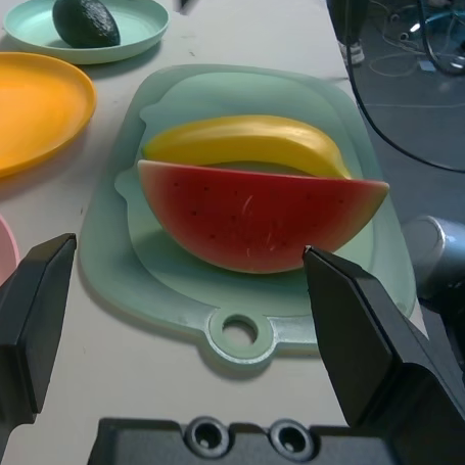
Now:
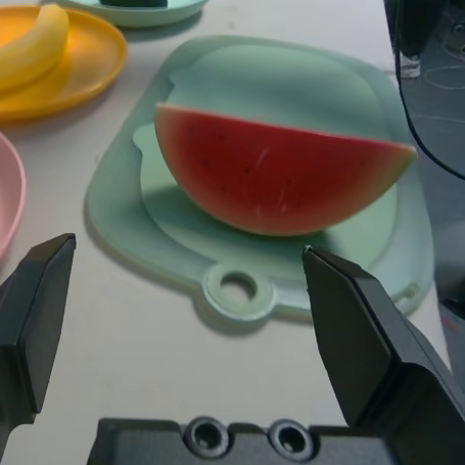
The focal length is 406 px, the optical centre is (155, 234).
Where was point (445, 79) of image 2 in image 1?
[389, 67]
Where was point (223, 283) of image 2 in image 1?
[224, 328]
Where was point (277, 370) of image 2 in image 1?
[288, 410]
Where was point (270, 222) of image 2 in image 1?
[261, 262]
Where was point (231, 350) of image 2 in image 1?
[242, 395]
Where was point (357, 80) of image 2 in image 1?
[317, 99]
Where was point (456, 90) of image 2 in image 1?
[400, 77]
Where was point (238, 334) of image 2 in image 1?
[245, 379]
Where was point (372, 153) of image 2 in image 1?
[349, 192]
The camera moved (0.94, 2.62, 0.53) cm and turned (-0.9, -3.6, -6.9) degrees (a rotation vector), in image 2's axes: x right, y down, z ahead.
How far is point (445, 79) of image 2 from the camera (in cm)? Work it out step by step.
Same point in image 1: (389, 67)
Lens distortion: small
Corrected for the turn = (389, 67) rotated by (0.9, 3.6, 6.9) degrees = (446, 85)
Shift in y = 85 - 79 = 6 px, too small to triangulate
Depth by eye ≈ 202.9 cm
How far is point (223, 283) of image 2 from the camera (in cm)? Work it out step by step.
Same point in image 1: (224, 328)
Lens distortion: small
Corrected for the turn = (224, 328) rotated by (0.9, 3.6, 6.9) degrees = (239, 332)
Shift in y = 332 - 283 = 49 px
Pixels from centre = 332 - 234 = 98 px
Depth = (focal length × move down - pixels from centre × move ahead) / shift = (406 × 2.62 - 98 × 0.53) / 49 = (1063.72 - 51.94) / 49 = 1011.78 / 49 = 20.6 cm
